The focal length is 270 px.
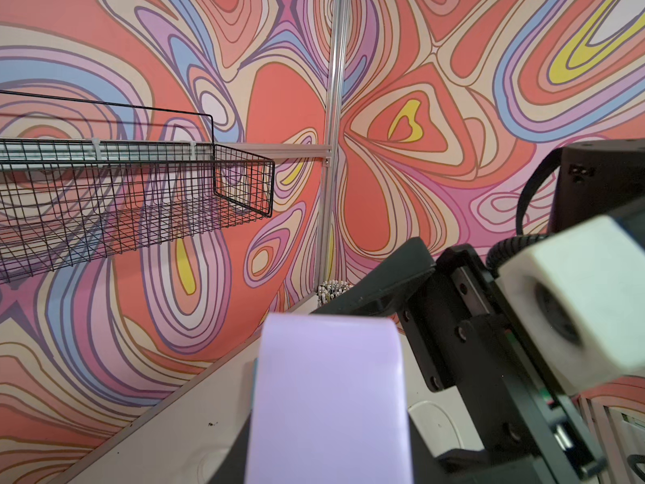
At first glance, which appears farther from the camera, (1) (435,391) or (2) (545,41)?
(2) (545,41)

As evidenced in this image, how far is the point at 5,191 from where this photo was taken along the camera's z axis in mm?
331

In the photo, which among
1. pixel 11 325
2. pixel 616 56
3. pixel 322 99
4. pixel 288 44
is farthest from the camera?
pixel 322 99

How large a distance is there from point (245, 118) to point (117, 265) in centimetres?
36.3

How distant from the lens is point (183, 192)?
0.51m

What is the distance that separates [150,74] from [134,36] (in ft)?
0.15

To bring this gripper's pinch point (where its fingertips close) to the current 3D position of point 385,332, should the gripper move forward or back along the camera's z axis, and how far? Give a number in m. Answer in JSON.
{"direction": "back", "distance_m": 0.022}

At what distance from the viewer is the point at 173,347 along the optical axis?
0.58 m

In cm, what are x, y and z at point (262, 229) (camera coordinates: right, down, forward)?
(-15.8, -3.2, 71.3)

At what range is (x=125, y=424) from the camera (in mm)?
519

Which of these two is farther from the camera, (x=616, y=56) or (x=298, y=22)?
(x=298, y=22)

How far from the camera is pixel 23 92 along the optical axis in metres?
0.33

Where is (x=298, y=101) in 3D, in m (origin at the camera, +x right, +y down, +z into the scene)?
(-0.061, -0.344, 0.703)

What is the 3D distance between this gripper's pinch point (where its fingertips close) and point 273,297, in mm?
736

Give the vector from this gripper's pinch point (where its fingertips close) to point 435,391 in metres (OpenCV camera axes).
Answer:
(0.072, 0.042, 0.080)

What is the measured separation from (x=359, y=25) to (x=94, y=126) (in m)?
0.66

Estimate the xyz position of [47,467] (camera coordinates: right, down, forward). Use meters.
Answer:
(-0.424, 0.325, 0.425)

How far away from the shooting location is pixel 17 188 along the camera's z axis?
1.110 ft

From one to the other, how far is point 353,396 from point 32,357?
1.789ft

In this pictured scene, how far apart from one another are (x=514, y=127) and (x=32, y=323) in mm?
904

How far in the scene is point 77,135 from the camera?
1.239 ft

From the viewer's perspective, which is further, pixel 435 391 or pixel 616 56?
pixel 616 56

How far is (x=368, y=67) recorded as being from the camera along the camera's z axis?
0.72m

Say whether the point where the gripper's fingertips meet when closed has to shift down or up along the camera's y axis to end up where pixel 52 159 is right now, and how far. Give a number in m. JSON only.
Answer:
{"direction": "up", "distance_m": 0.141}

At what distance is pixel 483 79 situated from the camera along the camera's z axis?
0.58 meters

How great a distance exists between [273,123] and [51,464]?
70.5 centimetres

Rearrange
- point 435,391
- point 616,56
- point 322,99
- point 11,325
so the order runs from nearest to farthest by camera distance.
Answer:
point 435,391
point 11,325
point 616,56
point 322,99
